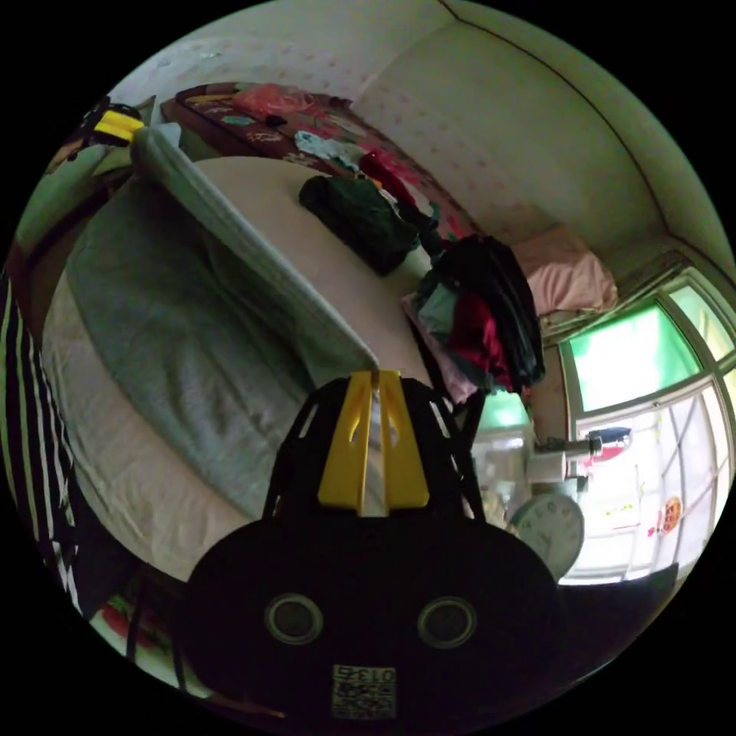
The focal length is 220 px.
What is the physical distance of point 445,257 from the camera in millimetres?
550

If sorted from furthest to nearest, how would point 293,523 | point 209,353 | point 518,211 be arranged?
point 518,211, point 209,353, point 293,523

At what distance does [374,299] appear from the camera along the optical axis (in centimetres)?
67.1

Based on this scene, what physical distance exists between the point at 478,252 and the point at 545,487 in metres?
1.268

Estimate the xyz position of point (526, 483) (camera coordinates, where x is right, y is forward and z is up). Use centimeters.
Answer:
(86.7, 93.0, -60.2)

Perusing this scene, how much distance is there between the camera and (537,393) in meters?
1.604

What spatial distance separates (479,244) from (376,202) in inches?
16.92

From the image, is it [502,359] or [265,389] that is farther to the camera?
[502,359]

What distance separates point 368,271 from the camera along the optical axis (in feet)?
2.250

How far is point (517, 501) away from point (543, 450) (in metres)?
0.385

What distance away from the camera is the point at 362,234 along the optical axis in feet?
2.113

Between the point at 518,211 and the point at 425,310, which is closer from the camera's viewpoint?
the point at 425,310

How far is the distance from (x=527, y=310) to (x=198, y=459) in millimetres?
875

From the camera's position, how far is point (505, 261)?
1.715ft

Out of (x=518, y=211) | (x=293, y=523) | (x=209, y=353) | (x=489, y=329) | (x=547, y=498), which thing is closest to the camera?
(x=293, y=523)

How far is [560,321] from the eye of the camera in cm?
166.1

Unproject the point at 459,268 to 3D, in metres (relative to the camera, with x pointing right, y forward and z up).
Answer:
(0.247, 0.532, 0.299)

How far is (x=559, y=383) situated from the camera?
1505 millimetres

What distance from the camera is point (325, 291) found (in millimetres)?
564

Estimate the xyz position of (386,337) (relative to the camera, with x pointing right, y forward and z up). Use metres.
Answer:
(0.045, 0.660, 0.117)

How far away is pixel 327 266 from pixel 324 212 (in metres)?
0.218

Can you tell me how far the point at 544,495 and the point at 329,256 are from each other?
4.488 feet

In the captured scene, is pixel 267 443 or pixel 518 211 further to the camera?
pixel 518 211
